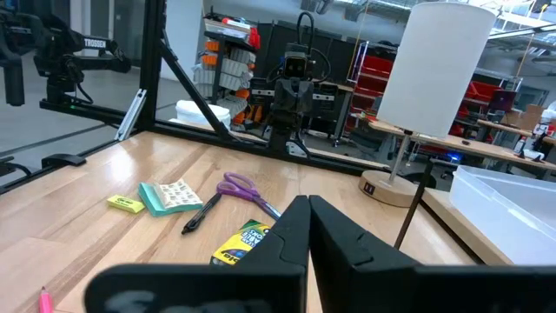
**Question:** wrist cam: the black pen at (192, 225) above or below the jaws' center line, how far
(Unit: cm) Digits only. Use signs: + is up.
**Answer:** -17.0

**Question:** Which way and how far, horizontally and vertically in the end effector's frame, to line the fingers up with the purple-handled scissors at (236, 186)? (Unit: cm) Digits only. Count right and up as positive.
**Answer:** [-9.1, -18.0]

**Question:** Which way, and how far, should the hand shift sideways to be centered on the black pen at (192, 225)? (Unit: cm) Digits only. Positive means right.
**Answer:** -13.2

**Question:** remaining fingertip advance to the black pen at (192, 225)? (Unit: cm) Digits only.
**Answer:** 23.9

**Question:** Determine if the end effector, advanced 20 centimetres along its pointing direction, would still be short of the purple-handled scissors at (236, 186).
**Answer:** Yes

